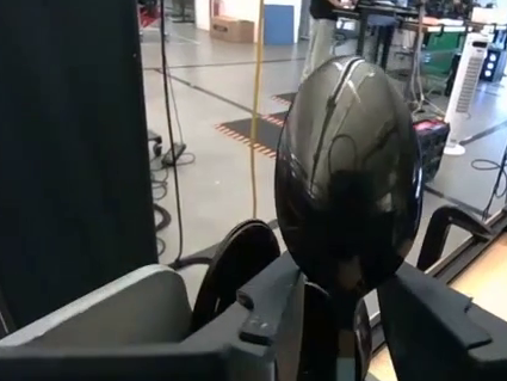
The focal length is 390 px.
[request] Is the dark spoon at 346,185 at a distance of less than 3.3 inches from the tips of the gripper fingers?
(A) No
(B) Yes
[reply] B
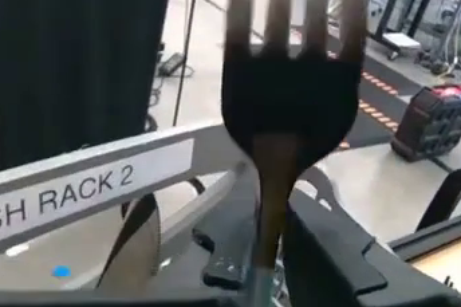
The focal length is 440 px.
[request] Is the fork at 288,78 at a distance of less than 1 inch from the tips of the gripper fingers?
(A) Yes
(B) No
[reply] B
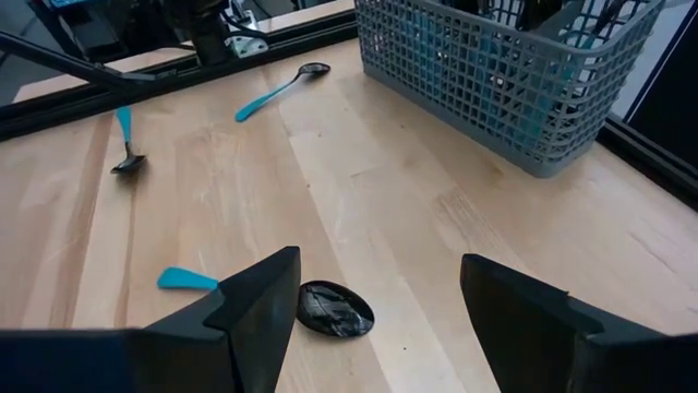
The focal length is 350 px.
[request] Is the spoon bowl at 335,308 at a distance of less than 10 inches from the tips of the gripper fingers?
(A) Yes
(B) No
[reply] A
